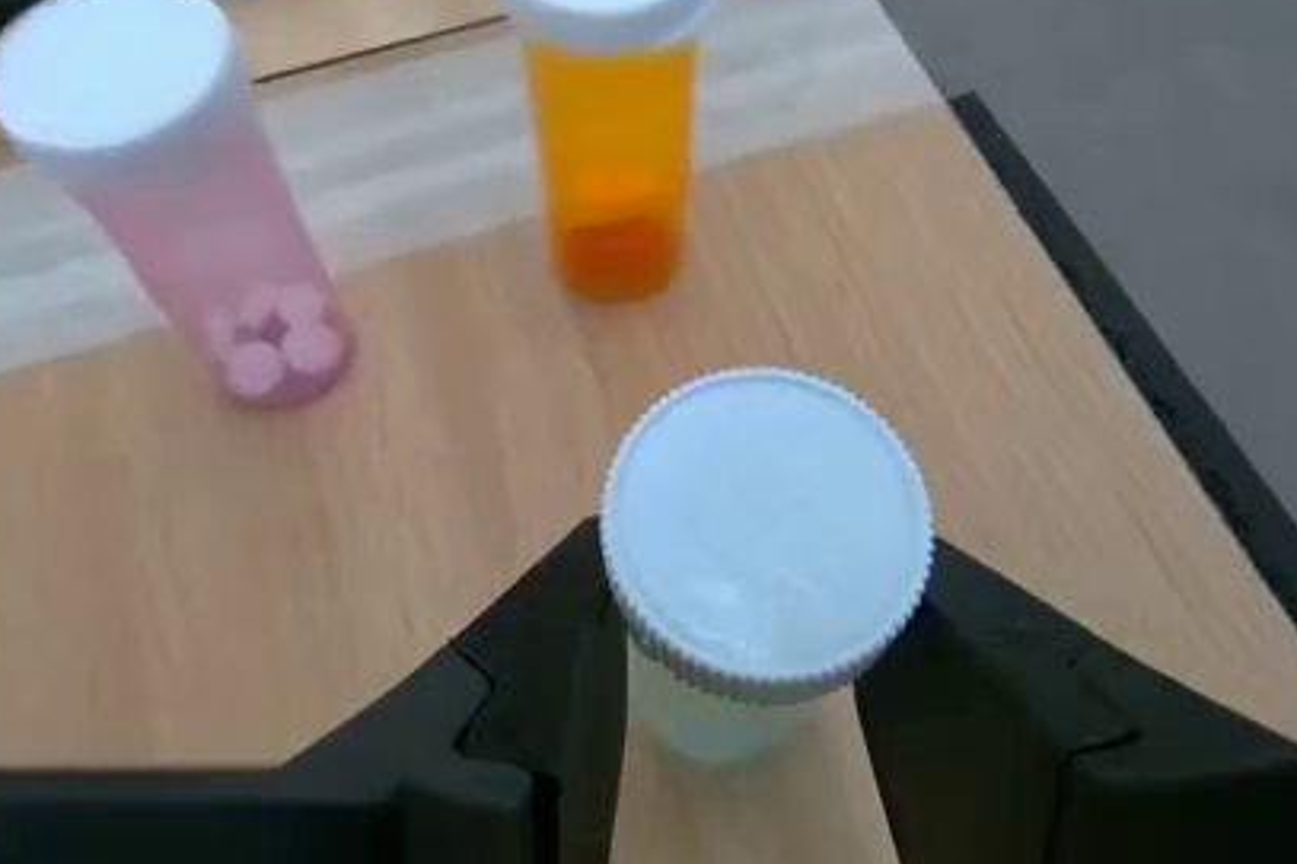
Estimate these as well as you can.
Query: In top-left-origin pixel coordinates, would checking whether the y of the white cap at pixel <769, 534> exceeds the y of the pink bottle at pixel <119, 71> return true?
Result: Yes
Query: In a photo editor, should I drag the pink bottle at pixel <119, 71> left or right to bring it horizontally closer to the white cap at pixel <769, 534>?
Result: Right
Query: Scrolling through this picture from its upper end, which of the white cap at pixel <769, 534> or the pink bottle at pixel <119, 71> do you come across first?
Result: The pink bottle
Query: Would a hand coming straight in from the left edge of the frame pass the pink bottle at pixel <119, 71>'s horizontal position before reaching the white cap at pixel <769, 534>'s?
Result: Yes
